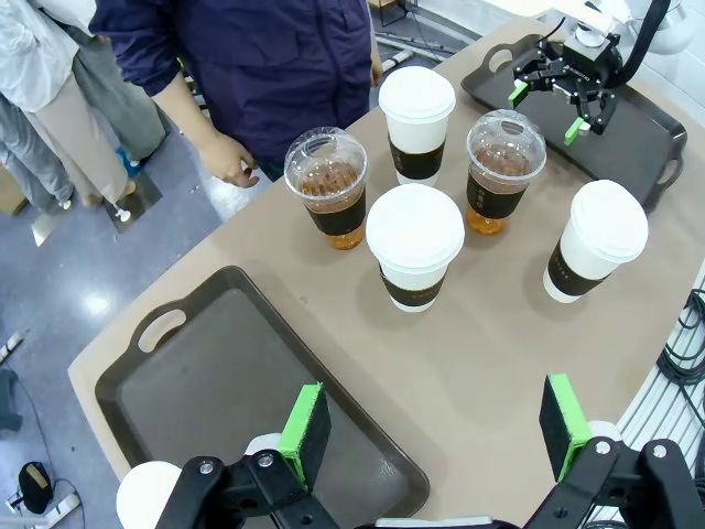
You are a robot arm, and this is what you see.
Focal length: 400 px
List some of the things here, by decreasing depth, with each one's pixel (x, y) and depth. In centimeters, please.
dark brown serving tray: [641, 147], 55.0 cm
dark brown serving tray: [234, 374], 48.5 cm
white paper cup: [416, 103], 41.9 cm
clear plastic cup: [326, 168], 41.4 cm
clear plastic cup: [506, 150], 39.6 cm
white paper cup: [414, 231], 35.0 cm
white paper cup: [606, 228], 32.5 cm

